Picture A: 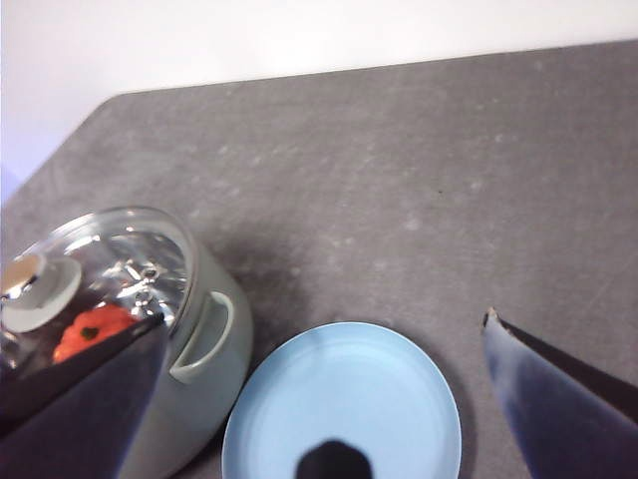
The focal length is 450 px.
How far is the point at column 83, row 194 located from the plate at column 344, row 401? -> 0.609 m
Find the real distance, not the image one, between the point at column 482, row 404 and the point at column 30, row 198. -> 0.827 m
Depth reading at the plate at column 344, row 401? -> 0.405 m
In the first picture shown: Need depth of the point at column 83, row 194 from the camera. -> 0.773 m
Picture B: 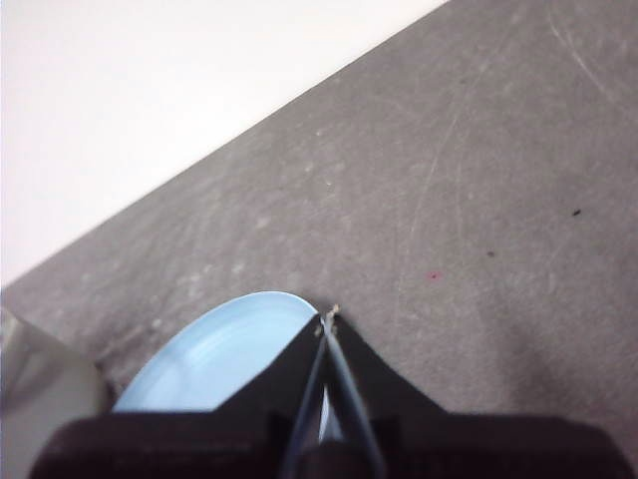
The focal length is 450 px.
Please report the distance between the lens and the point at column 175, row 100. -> 0.740 m
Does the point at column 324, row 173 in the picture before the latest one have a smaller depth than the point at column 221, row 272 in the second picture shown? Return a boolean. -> false
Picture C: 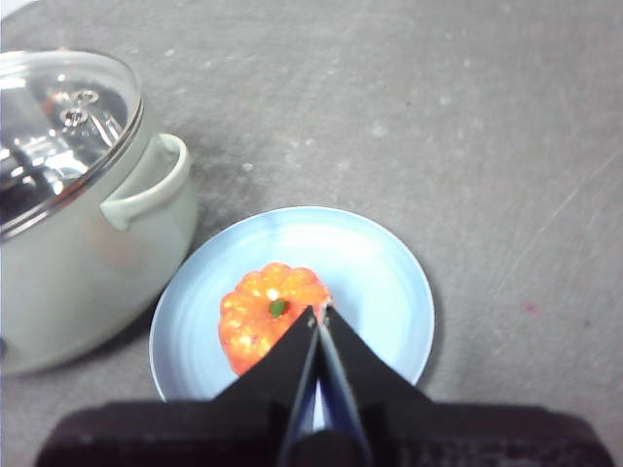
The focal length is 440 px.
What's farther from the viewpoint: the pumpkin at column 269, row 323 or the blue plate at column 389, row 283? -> the blue plate
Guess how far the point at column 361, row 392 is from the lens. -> 0.081 m
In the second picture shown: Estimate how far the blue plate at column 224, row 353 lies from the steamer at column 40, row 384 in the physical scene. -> 0.122 m
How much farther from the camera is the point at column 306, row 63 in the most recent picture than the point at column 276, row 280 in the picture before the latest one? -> 0.198 m
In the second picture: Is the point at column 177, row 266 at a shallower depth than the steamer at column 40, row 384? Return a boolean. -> false
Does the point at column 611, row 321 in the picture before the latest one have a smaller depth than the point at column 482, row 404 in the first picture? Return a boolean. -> true
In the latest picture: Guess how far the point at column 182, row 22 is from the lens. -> 0.716 m
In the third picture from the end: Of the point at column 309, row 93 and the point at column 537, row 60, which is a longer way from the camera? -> the point at column 309, row 93
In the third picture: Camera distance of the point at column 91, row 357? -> 0.333 m
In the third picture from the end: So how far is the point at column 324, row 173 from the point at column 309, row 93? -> 0.215 m
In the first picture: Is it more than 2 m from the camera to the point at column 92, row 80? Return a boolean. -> false
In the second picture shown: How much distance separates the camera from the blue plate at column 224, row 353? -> 0.344 m
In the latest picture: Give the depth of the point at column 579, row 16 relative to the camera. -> 0.582 m
